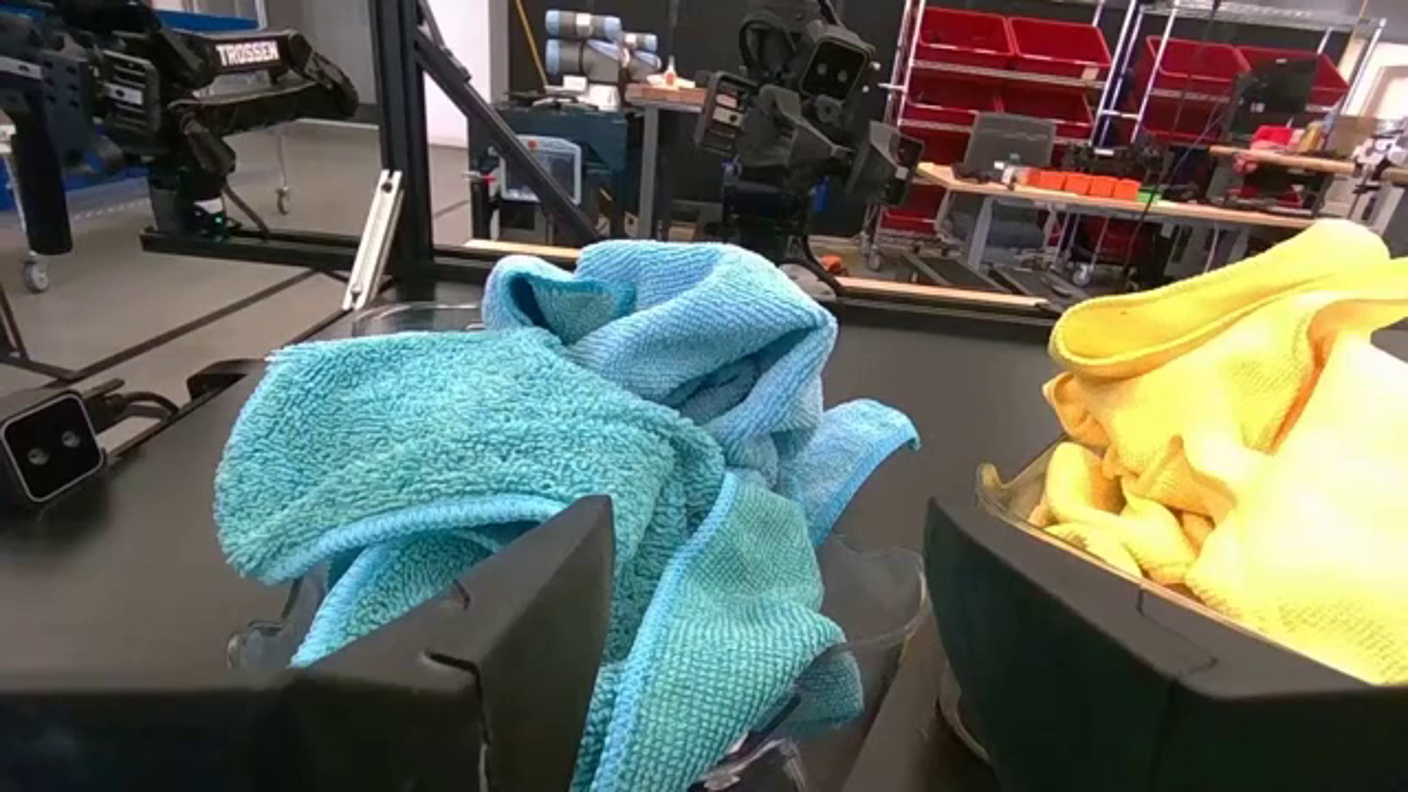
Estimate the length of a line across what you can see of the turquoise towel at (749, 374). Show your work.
Actual span ≈ 12.8 cm
Endpoints: (579, 261), (881, 461)
Span in pixels = √((881 − 579)² + (461 − 261)²) = 362 px
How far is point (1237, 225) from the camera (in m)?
2.85
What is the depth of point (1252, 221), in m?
2.83
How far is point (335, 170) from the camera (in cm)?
412.3
